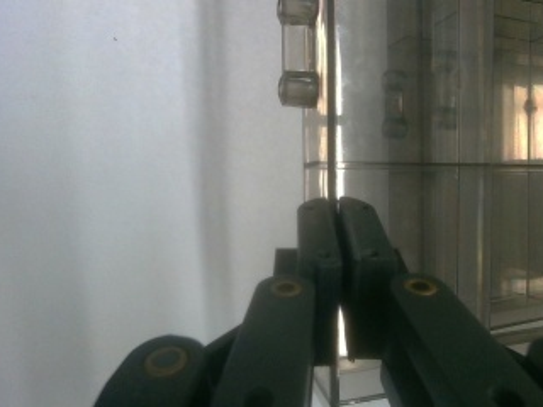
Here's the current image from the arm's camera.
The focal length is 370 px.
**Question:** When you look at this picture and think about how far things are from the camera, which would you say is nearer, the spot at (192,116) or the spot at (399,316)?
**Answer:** The spot at (399,316).

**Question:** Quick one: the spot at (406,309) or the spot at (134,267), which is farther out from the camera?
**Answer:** The spot at (134,267).

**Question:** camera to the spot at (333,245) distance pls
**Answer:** 8.1 centimeters.

